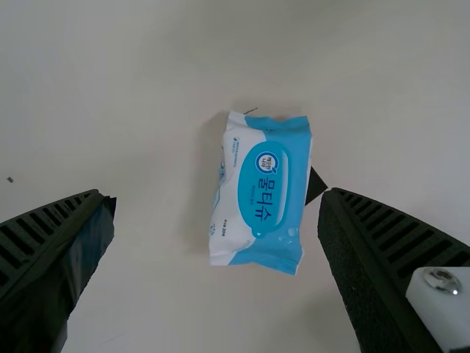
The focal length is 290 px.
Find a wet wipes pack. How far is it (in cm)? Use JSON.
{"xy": [265, 158], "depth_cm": 24.7}
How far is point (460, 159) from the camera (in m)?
0.306
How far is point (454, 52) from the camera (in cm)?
31.5
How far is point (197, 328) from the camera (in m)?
0.281
